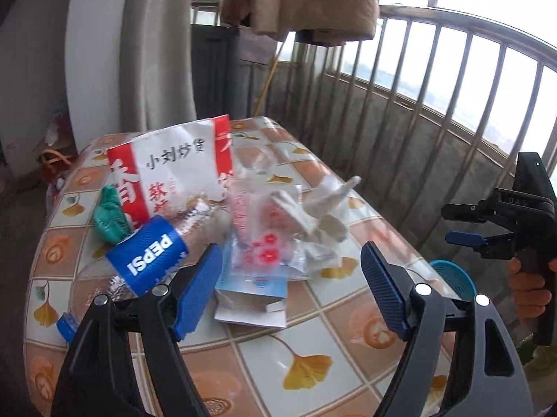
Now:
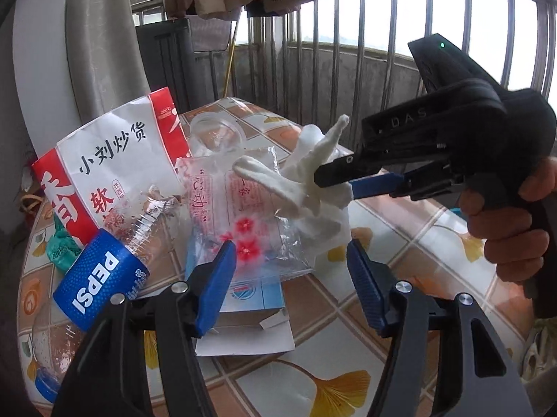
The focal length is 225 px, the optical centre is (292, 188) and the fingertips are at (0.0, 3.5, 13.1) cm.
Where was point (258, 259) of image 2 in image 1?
[276, 263]
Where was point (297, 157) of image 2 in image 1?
[315, 197]
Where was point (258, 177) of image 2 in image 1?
[286, 208]
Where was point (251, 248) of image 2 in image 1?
[272, 255]
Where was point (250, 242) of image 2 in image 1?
[272, 251]
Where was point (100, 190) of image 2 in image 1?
[158, 183]
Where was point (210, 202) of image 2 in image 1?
[247, 216]
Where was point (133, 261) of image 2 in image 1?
[181, 244]
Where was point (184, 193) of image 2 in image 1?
[221, 200]
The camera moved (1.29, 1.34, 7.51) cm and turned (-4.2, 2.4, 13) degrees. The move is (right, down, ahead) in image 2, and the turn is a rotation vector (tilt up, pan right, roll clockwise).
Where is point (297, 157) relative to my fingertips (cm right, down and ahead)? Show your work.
Same point in image 1: (315, 197)
Lens distortion: small
Without the rotation = (315, 197) rotated by (4.2, -2.4, -13) degrees = (305, 176)
Disparity in y = 176 - 157 = 19 px
Pixels from centre = 176 - 188 = -12 px
Depth = (focal length · move down - pixels from centre · move ahead) / disparity = (225 · 1.34 - (-12) · 7.51) / 19 = (301.5 - (-90.12)) / 19 = 391.62 / 19 = 20.6 cm
Right of the camera = (x - centre x) · depth / focal length = (297 - 292) · 20.6 / 225 = 0.5 cm
Down from the camera = (y - centre y) · depth / focal length = (157 - 188) · 20.6 / 225 = -2.8 cm
From the fingertips = (right, down, depth) - fingertips = (0.5, -2.8, 20.6) - (0.0, 3.5, 13.1) = (0.5, -6.3, 7.5) cm
Between the fingers? no
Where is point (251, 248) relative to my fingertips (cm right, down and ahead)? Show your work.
Same point in image 1: (272, 255)
Lens distortion: small
Without the rotation = (272, 255) rotated by (4.2, -2.4, -13) degrees = (277, 241)
Disparity in x = 277 - 251 = 26 px
Pixels from centre = 277 - 292 = -15 px
Depth = (focal length · move right - pixels from centre · move ahead) / disparity = (225 · 1.29 - (-15) · 7.51) / 26 = (290.25 - (-112.65)) / 26 = 402.9 / 26 = 15.5 cm
Right of the camera = (x - centre x) · depth / focal length = (251 - 292) · 15.5 / 225 = -2.8 cm
Down from the camera = (y - centre y) · depth / focal length = (248 - 188) · 15.5 / 225 = 4.1 cm
From the fingertips = (right, down, depth) - fingertips = (-2.8, 4.1, 15.5) - (0.0, 3.5, 13.1) = (-2.8, 0.6, 2.4) cm
Between the fingers? no
